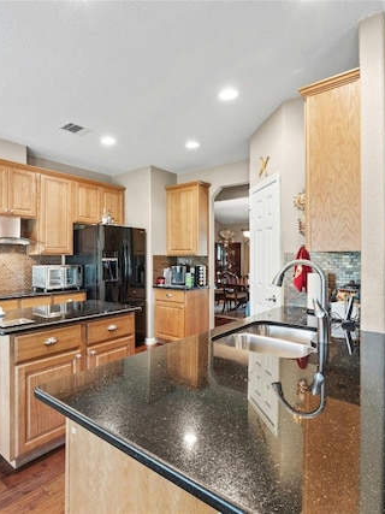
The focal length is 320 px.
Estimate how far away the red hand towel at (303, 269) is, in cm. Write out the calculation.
Opposite edges: (305, 247), (298, 292)
Actual size ≈ 35.3 cm
Size in the image = √((305 − 298)² + (292 − 247)²) = 46 px
Depth = focal length × actual size ÷ size in the image = 320 × 35.3 ÷ 46 = 245.6 cm
